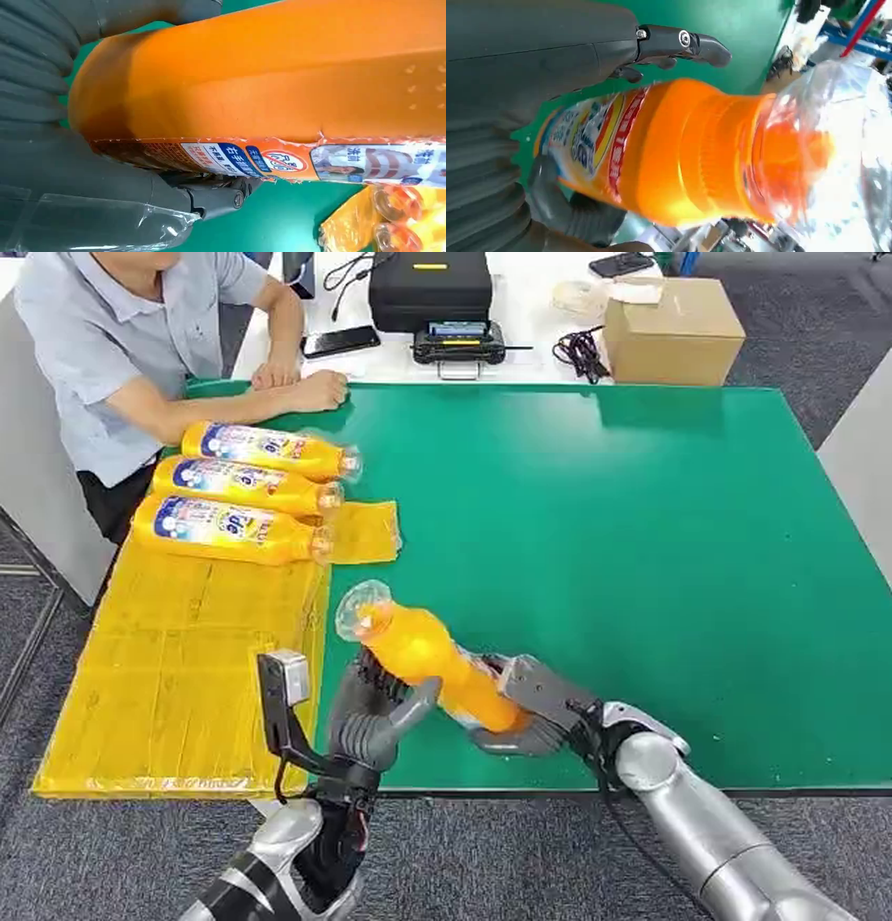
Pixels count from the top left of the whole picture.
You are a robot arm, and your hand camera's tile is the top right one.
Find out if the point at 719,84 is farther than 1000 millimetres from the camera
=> no
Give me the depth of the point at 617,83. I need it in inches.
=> It's roughly 13.4 inches from the lens.
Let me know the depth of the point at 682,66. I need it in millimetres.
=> It's 434 millimetres away.
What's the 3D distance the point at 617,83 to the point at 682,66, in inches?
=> Roughly 5.8 inches.
